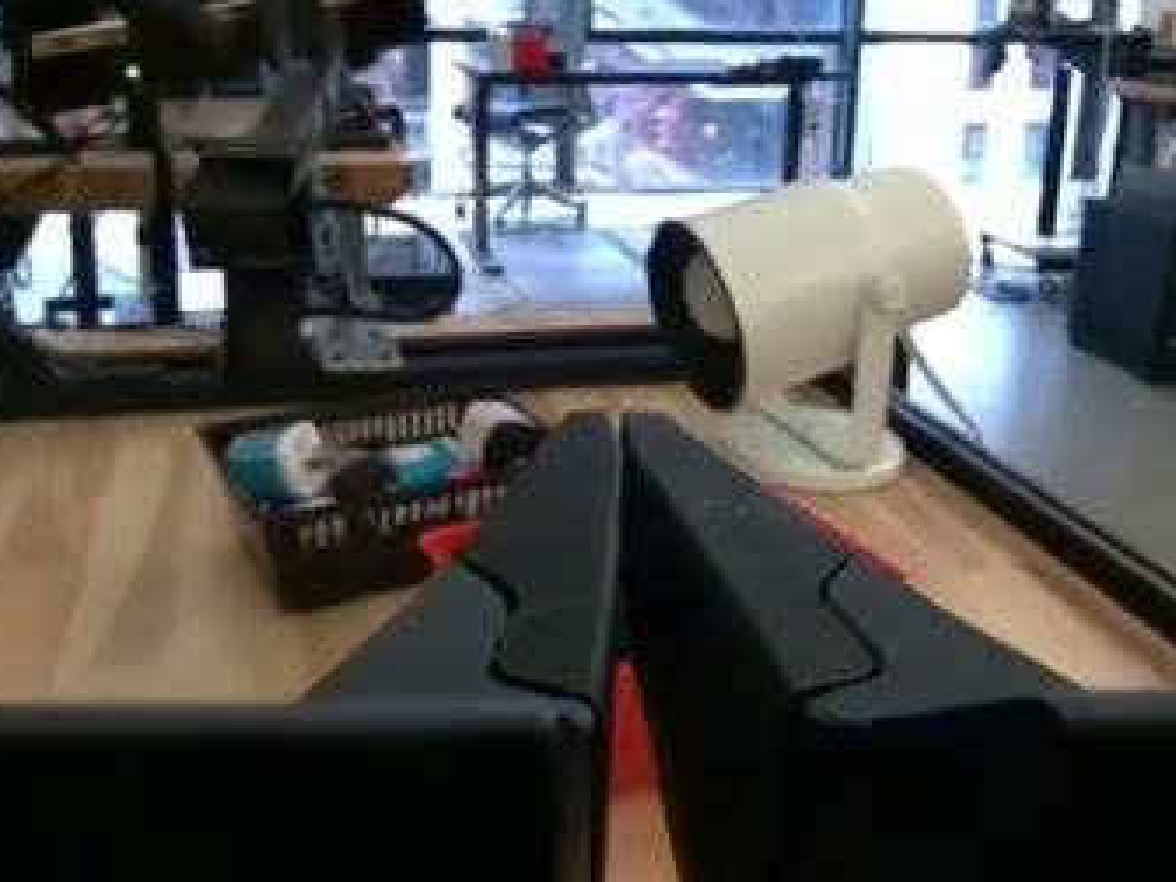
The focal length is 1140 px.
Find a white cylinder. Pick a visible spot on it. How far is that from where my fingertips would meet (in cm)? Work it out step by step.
Where the fingertips would meet: at (639, 471), depth ≈ 10.9 cm
White cylinder: at (764, 271), depth ≈ 58.0 cm
Forward = object depth - fingertip depth = 58.0 - 10.9 = 47.1 cm
Right of the fingertips ≈ 10.9 cm
Down from the fingertips ≈ -2.1 cm
Straight-line distance = √(forward² + right² + down²) = √(47.1² + 10.9² + (-2.1)²) = 48.4 cm
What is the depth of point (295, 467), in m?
0.534
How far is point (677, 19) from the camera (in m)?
4.416
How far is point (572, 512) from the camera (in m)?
0.082
